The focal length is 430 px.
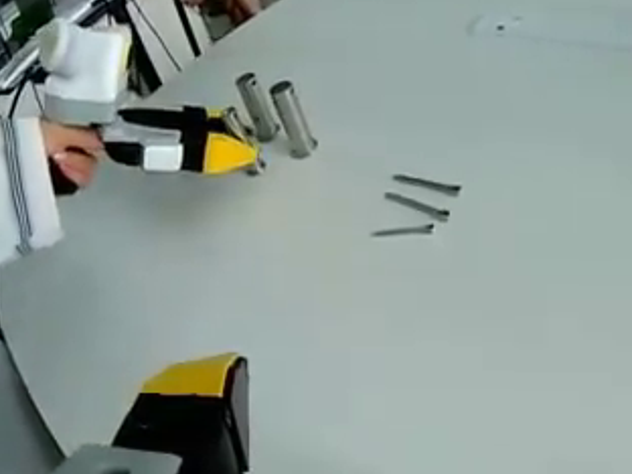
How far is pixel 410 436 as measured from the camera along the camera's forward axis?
0.191m

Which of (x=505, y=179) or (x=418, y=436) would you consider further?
(x=505, y=179)

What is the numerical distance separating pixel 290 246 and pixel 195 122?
0.137 meters

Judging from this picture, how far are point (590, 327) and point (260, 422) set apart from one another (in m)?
0.185

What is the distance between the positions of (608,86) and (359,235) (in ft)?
0.851

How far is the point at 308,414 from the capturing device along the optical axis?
21.9 cm

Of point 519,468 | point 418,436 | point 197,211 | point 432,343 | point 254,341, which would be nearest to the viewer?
point 519,468

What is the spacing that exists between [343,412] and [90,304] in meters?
0.252

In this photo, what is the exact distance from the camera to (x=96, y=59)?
0.261 m

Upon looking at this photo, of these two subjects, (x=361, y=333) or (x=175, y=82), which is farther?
(x=175, y=82)

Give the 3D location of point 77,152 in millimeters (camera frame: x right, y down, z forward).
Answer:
(-194, -55, 298)

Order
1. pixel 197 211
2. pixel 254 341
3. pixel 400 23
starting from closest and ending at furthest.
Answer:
1. pixel 254 341
2. pixel 197 211
3. pixel 400 23

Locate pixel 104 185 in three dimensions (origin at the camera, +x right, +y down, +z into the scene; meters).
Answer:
(-0.261, -0.050, 0.473)

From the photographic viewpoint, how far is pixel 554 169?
0.857 ft

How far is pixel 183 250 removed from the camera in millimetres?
342

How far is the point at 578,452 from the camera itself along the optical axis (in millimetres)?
152

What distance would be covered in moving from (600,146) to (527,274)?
0.421 feet

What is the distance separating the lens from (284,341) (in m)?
0.253

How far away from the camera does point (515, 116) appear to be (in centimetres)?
31.0

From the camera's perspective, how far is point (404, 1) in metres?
0.561

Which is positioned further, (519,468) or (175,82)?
(175,82)

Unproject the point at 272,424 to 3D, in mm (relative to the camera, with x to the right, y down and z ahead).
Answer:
(-30, 102, 222)

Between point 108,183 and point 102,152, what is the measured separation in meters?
0.190
